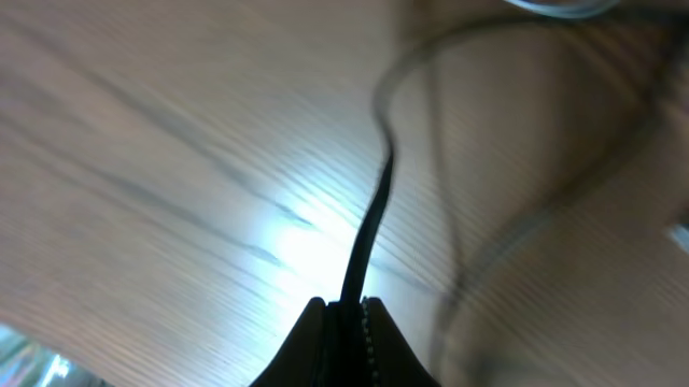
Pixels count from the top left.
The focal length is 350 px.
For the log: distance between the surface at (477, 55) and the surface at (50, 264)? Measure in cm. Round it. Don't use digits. Thirty-eight centimetres.
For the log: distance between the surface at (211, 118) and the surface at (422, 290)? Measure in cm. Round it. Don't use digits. Twenty centimetres.
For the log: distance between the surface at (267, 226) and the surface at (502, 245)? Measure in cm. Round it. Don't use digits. Eighteen centimetres.
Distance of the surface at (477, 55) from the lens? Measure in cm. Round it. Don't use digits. Twenty-two centimetres.
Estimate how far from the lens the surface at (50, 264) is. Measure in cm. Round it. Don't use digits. Thirty centimetres.
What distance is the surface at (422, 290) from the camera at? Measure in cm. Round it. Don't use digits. Twenty-eight centimetres.
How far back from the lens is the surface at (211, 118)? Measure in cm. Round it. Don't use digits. Twenty-five centimetres.
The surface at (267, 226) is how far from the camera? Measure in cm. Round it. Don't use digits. Twenty-seven centimetres.
